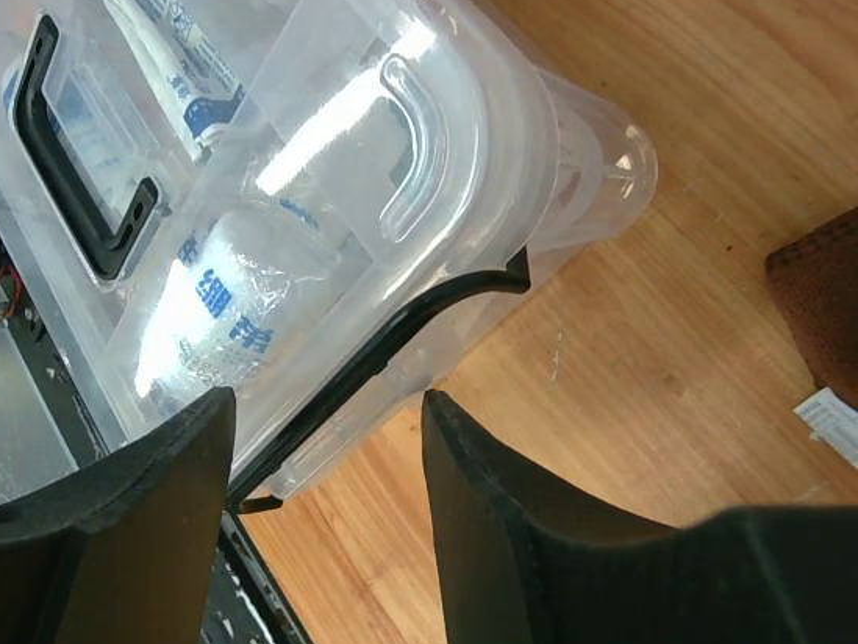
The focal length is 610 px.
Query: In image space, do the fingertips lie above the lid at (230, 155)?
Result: Nope.
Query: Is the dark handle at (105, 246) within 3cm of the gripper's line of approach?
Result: Nope
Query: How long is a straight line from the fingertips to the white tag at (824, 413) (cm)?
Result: Approximately 15.2cm.
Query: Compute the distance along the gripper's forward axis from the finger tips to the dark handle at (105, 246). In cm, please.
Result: I'd say 5.4cm.
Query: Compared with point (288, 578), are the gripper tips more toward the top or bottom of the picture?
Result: The gripper tips are nearer the top of the picture than point (288, 578).
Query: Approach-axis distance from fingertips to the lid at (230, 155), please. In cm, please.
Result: It's 4.4cm.
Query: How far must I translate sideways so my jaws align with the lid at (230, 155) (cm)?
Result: Looks like 2.3cm left.
